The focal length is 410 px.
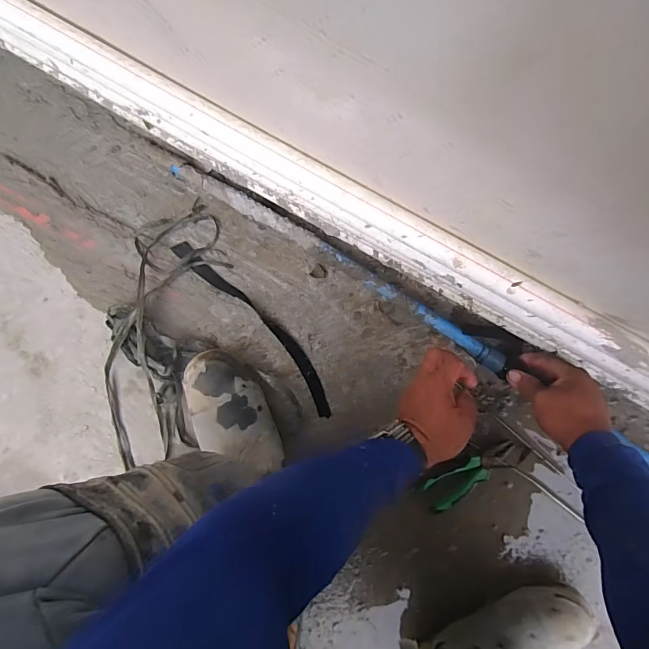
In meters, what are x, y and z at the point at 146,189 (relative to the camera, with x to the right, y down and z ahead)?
(-0.276, -0.209, 0.635)

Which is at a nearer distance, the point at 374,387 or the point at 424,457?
the point at 424,457

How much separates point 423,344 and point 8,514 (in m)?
0.514

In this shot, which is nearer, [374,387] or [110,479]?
[110,479]

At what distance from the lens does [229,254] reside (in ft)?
2.084

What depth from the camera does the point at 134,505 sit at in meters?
0.375

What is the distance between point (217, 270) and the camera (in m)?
0.636

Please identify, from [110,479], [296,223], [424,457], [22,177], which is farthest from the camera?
[22,177]

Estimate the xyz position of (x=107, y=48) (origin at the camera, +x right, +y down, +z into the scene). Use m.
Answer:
(-0.192, -0.245, 0.364)

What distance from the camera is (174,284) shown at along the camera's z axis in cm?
64.2

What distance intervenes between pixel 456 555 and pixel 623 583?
1.097 ft

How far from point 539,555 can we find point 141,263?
76.7 centimetres

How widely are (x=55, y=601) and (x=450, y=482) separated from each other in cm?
52.6

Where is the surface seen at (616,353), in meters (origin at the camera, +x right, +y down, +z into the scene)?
(0.249, 0.025, 0.350)

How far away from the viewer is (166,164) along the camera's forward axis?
0.606 meters

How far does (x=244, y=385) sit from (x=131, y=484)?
0.220 m

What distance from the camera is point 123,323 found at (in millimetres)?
639

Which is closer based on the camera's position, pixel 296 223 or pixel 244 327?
pixel 296 223

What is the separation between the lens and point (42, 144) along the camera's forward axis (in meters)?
0.637

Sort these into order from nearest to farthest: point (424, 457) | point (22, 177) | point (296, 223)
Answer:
point (424, 457) → point (296, 223) → point (22, 177)

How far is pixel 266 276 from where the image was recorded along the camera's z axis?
635mm

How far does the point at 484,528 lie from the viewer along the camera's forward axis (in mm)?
641

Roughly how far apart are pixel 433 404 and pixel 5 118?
2.508 feet
